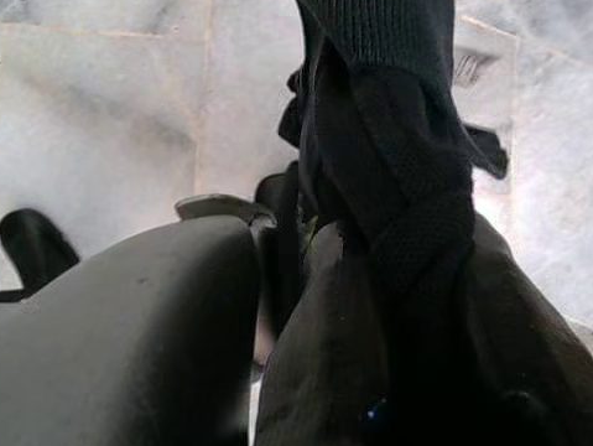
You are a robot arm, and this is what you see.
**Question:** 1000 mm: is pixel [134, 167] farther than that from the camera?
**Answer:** No.

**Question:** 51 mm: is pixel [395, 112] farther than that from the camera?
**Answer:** Yes.

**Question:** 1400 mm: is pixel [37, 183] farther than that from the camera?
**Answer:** No.

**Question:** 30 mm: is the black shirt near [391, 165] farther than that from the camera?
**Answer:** Yes.

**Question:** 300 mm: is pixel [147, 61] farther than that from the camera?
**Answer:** Yes.

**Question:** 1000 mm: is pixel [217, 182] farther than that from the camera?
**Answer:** No.

